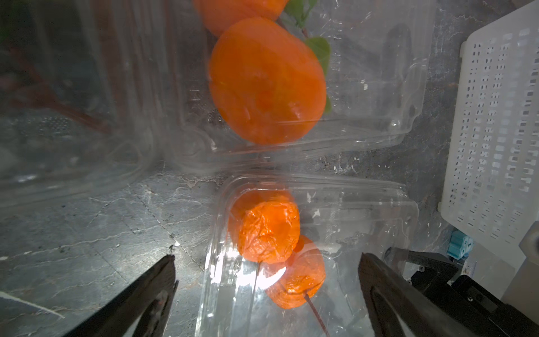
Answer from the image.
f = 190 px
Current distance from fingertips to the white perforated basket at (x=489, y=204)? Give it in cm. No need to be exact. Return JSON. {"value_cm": 35}
